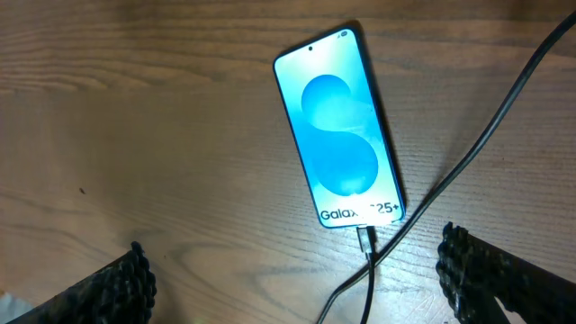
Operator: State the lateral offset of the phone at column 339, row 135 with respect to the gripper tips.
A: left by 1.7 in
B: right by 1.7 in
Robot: B: right by 1.7 in
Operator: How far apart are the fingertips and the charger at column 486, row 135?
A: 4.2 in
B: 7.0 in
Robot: B: 7.0 in
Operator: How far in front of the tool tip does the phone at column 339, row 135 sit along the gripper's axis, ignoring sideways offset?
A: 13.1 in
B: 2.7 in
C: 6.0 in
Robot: C: 6.0 in
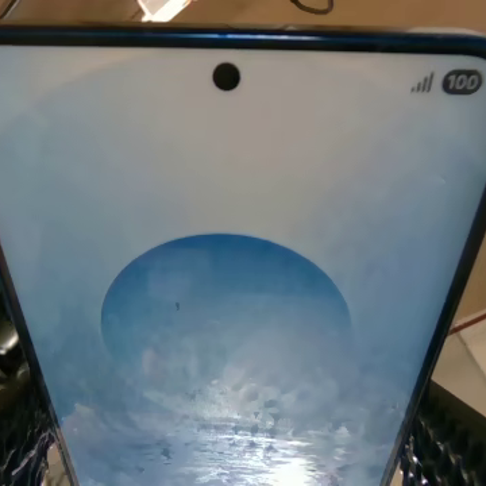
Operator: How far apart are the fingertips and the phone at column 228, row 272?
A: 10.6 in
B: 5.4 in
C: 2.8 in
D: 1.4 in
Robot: D: 1.4 in
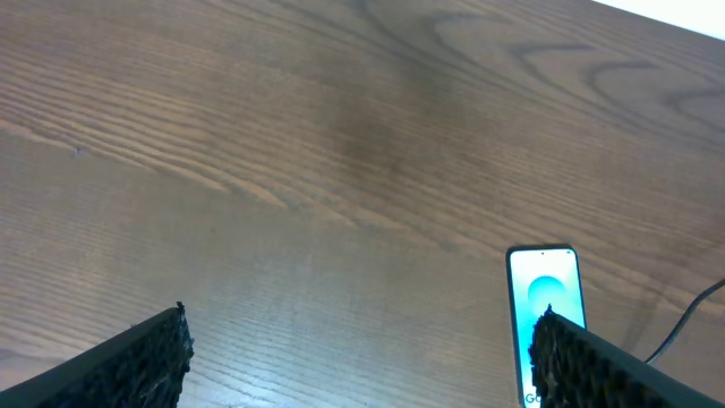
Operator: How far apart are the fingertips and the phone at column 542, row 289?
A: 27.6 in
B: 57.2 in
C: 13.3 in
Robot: C: 13.3 in
